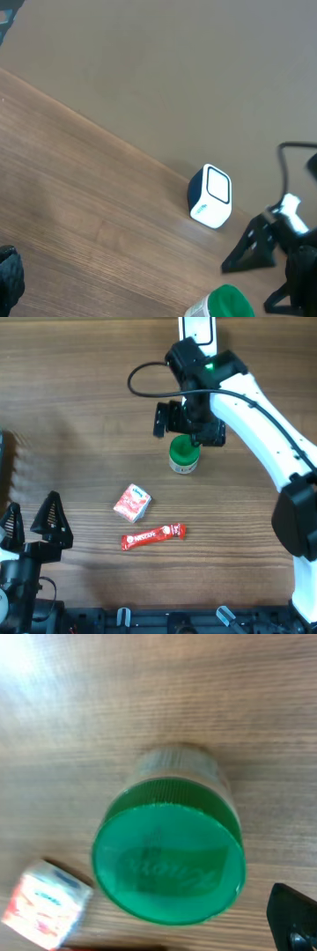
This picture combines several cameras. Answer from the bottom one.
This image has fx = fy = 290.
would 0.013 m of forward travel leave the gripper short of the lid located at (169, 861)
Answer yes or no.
yes
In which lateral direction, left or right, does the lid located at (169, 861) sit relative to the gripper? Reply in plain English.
With respect to the fingers, the lid located at (169, 861) is located on the right.
